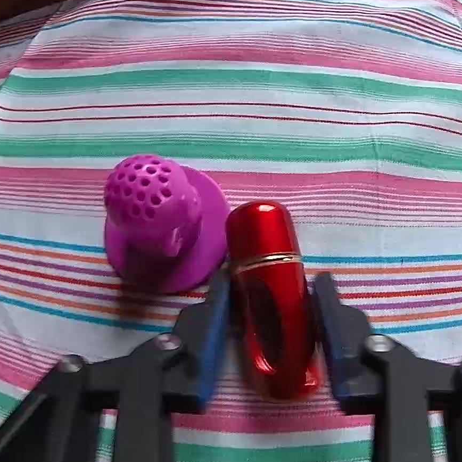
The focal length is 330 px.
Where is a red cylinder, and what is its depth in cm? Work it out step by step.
Pixel: (268, 274)
Edges: (241, 306), (308, 293)
Apparent span = sqrt((308 - 241)**2 + (306 - 293)**2) = 68 px
True span ~ 2.2 cm
Distance = focal length * true span / apparent span = 330 * 2.2 / 68 = 10.7 cm
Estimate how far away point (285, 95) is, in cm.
16.4
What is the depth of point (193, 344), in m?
0.08
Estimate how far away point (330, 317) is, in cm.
9.1
